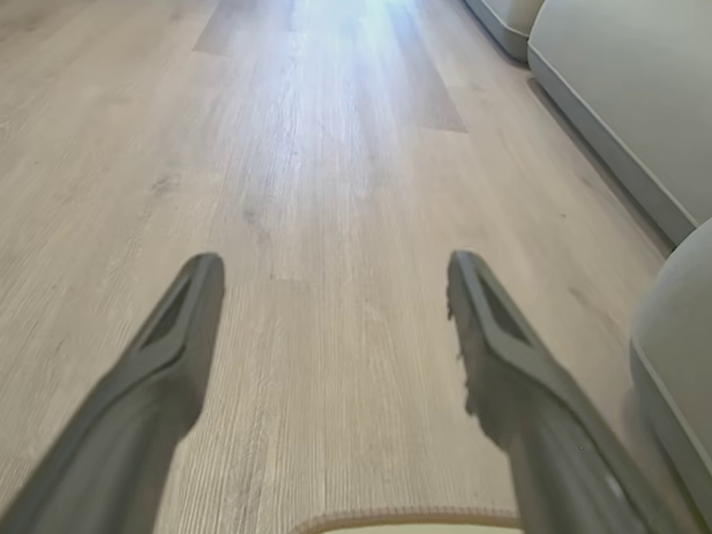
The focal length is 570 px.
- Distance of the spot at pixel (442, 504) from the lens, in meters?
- The camera sees the spot at pixel (442, 504) at a depth of 0.624 meters.
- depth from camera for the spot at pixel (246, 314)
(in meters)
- The distance between the lens and the spot at pixel (246, 314) is 0.788 meters.
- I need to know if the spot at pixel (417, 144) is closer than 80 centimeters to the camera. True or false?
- False
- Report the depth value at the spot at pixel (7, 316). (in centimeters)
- The estimated depth of the spot at pixel (7, 316) from the camera is 71.9 centimeters.
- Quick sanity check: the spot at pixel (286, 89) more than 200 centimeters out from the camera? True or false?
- False
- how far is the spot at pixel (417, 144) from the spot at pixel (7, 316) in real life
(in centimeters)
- As the crow flies, the spot at pixel (7, 316) to the spot at pixel (417, 144) is 87.0 centimeters.
